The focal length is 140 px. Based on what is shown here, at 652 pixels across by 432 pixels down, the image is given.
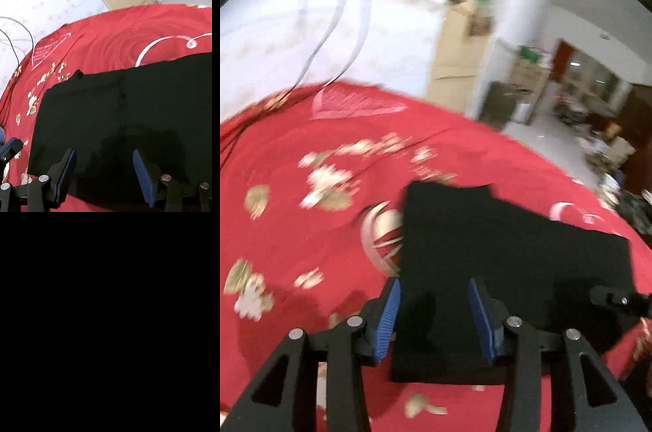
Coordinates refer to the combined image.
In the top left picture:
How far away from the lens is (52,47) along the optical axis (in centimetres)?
48.5

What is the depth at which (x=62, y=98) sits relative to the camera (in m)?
0.260

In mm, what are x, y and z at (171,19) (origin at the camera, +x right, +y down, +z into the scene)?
(138, -188, 221)

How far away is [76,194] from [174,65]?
0.231 metres

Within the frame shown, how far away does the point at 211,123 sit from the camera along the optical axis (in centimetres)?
11.0

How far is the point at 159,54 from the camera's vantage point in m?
0.193

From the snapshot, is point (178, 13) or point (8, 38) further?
point (8, 38)

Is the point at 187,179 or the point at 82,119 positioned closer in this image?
the point at 187,179

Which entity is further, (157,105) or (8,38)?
(8,38)

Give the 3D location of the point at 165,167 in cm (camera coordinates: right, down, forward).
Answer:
(6.3, 6.4, 12.2)

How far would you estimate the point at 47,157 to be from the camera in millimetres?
218

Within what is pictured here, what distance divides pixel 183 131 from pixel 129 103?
0.080 m

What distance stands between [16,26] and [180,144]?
74.5cm

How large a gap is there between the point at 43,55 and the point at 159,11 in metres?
0.457

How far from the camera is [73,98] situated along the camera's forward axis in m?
0.246

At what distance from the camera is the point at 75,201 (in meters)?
0.171

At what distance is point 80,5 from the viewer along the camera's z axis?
2.156 ft
